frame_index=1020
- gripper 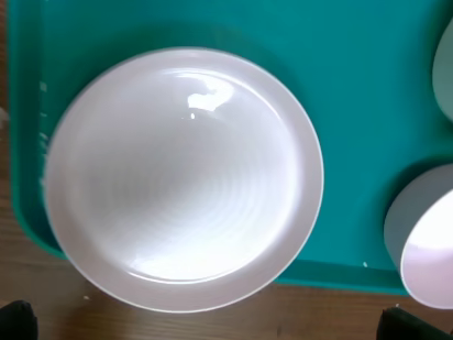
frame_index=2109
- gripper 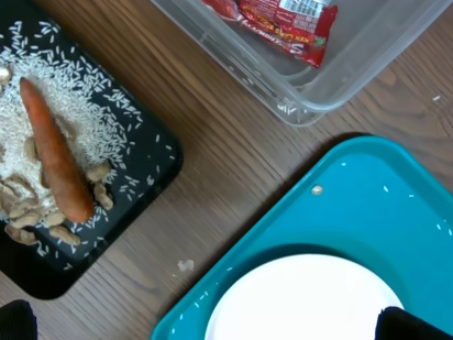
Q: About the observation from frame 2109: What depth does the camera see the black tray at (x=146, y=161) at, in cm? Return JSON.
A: {"value_cm": 31.8}
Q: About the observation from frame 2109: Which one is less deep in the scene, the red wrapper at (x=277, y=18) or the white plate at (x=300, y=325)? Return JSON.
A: {"value": "red wrapper"}
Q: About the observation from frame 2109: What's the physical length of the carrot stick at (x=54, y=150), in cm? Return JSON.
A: {"value_cm": 12.6}
